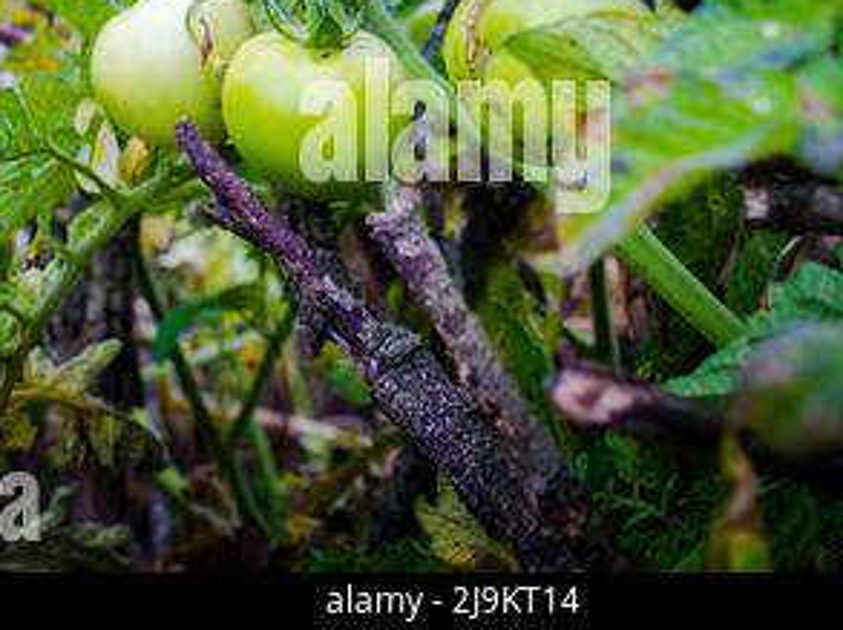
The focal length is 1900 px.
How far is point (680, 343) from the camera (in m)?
0.707
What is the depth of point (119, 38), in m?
0.673
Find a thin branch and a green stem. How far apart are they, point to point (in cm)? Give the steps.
Thin branch: pixel (395, 375), depth ≈ 63.1 cm
Green stem: pixel (643, 248), depth ≈ 63.1 cm
Gap in the image plane ≈ 9.2 cm
Depth gap = 63.1 - 63.1 = 0.0 cm
Straight-line distance = √(gap in the image plane² + depth gap²) = √(9.2² + 0.0²) = 9.2 cm
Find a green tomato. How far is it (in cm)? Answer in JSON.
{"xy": [519, 15], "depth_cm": 60.5}
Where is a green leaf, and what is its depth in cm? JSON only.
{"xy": [766, 87], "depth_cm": 47.5}
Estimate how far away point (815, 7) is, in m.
0.485
